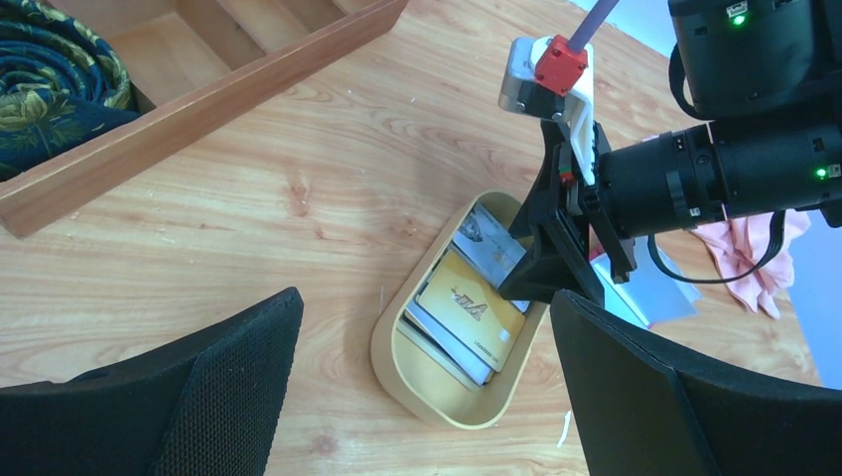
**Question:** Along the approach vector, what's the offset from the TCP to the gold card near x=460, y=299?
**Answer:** 9.5cm

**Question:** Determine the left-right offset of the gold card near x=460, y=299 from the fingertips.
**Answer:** Right by 2.3cm

